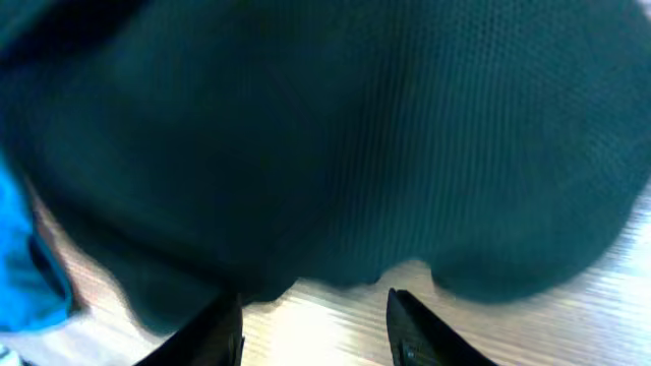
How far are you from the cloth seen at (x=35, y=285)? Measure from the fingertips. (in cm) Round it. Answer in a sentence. The gap between the jaw tips and the cloth seen at (x=35, y=285) is about 31 cm.
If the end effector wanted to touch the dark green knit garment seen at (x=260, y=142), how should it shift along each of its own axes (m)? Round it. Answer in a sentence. You'd move 0.03 m to the left, 0.03 m up and 0.06 m forward.
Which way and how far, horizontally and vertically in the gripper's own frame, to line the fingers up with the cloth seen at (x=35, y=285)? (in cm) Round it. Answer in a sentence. Move the gripper 24 cm to the left and 12 cm down.
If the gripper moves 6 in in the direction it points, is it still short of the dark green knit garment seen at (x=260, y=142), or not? no
